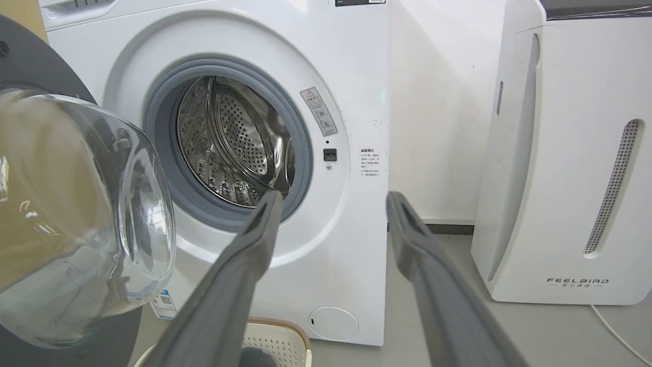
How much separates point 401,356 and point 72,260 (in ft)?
2.096

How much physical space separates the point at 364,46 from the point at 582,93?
426 mm

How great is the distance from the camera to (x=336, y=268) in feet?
1.717

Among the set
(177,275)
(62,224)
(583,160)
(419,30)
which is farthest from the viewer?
(419,30)

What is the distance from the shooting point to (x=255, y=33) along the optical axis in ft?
1.302

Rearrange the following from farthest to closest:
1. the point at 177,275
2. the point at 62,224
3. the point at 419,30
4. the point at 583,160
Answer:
1. the point at 419,30
2. the point at 177,275
3. the point at 583,160
4. the point at 62,224

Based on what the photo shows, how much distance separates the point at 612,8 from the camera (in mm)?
413

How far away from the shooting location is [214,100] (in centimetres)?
83.7

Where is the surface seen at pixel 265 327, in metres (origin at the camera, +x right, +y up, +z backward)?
(-0.125, -0.299, -0.545)

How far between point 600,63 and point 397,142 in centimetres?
52.0

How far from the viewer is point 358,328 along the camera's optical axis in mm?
583

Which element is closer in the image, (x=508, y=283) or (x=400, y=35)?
(x=508, y=283)

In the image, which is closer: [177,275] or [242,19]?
[242,19]

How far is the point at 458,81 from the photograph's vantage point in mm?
798

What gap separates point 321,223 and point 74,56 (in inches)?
21.01

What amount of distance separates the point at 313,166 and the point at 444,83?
23.10 inches

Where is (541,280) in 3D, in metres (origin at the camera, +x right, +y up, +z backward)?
(0.538, -0.242, -0.635)

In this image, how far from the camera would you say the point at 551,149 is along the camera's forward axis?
50.3 cm

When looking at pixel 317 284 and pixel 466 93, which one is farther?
pixel 466 93

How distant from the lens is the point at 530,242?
0.594 metres

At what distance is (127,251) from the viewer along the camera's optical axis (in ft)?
0.909

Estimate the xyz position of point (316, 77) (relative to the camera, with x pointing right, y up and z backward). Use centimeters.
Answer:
(-1.4, 16.3, -40.5)

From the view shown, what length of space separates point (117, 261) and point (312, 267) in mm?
339
